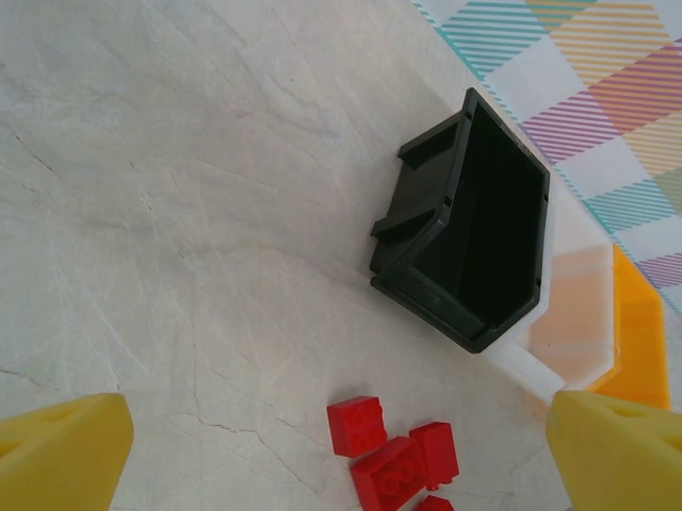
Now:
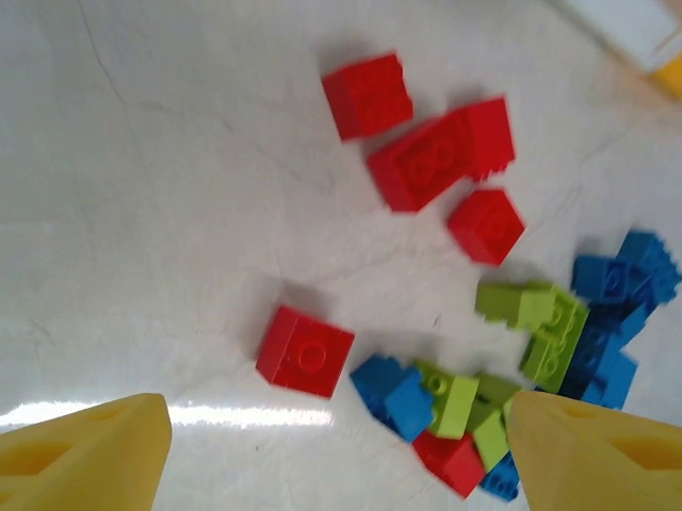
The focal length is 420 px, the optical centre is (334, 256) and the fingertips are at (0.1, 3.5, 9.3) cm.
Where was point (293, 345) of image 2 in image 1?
out of view
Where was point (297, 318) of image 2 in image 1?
out of view
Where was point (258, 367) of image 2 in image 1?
out of view
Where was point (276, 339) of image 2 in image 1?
out of view
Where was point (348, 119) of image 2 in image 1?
[342, 441]
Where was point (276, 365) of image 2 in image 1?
out of view
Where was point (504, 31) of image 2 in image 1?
[451, 375]
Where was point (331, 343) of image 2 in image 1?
out of view
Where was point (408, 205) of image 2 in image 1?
out of view
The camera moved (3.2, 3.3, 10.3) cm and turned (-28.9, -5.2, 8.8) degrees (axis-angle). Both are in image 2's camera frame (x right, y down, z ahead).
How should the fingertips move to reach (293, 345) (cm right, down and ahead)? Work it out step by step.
In image 1: out of view, so can't triangulate
Depth ≈ 17.5 cm
Right of the camera = (x − centre x) × depth ÷ focal length = (293 − 334) × 17.5 ÷ 420 = -1.7 cm
Down from the camera = (y − centre y) × depth ÷ focal length = (345 − 256) × 17.5 ÷ 420 = 3.7 cm
From the fingertips = (right, down, depth) − fingertips = (-1.7, 3.7, 17.5) − (0.1, 3.5, 9.3) = (-1.8, 0.2, 8.2) cm
Is that point where the fingertips would close? no
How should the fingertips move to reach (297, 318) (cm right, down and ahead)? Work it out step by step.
In image 1: out of view, so can't triangulate
Depth ≈ 17.3 cm
Right of the camera = (x − centre x) × depth ÷ focal length = (297 − 334) × 17.3 ÷ 420 = -1.5 cm
Down from the camera = (y − centre y) × depth ÷ focal length = (318 − 256) × 17.3 ÷ 420 = 2.6 cm
From the fingertips = (right, down, depth) − fingertips = (-1.5, 2.6, 17.3) − (0.1, 3.5, 9.3) = (-1.6, -0.9, 8.0) cm
Is that point where the fingertips would close? no
